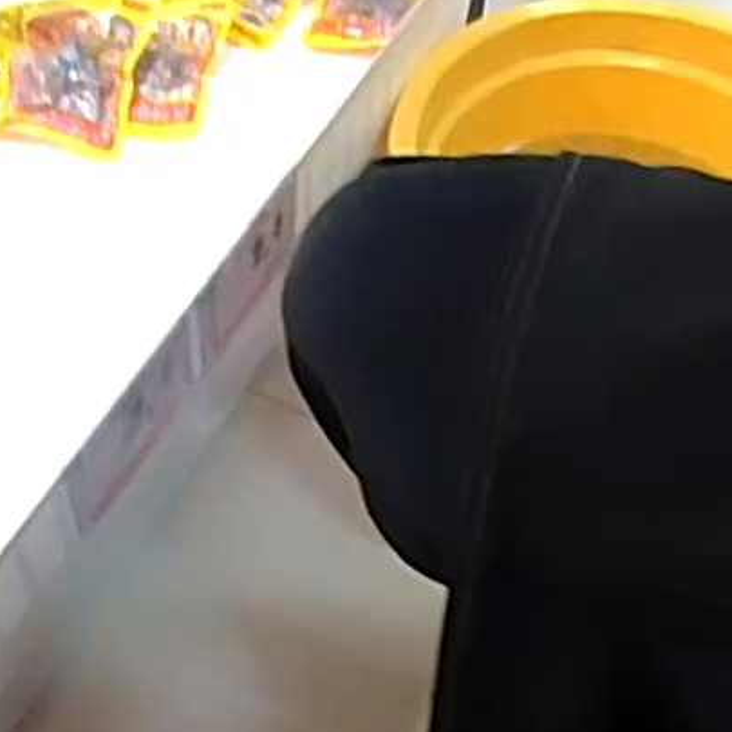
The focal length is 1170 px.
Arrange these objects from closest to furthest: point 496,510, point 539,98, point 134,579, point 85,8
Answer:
point 496,510
point 134,579
point 85,8
point 539,98

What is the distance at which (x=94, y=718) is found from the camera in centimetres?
60.2

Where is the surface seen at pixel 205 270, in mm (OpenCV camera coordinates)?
(-93, -55, 678)

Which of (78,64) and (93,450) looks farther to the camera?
(78,64)

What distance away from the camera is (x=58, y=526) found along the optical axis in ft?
1.658

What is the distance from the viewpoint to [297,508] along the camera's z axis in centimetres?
65.6

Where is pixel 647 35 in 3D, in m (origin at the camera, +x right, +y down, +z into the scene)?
(0.186, -0.219, 0.779)

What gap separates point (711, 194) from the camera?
0.431m

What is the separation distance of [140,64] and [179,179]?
0.074 m

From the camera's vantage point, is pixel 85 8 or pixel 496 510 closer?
pixel 496 510

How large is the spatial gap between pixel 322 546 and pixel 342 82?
0.966 ft

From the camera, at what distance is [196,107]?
27.52 inches

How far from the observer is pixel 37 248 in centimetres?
65.5

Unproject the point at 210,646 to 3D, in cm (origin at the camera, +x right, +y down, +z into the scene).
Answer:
(-8.4, 15.1, 62.9)

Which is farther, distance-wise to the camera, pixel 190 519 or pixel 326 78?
pixel 326 78

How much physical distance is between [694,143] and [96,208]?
1.353ft

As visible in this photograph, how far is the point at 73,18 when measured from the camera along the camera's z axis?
2.301 ft

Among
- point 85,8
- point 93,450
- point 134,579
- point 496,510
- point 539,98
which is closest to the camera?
point 496,510

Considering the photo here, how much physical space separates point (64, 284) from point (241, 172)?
0.423ft

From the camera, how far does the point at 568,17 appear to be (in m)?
0.754

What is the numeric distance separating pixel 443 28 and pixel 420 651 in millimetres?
367

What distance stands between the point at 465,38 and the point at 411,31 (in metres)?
0.055

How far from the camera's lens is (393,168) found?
0.445 metres
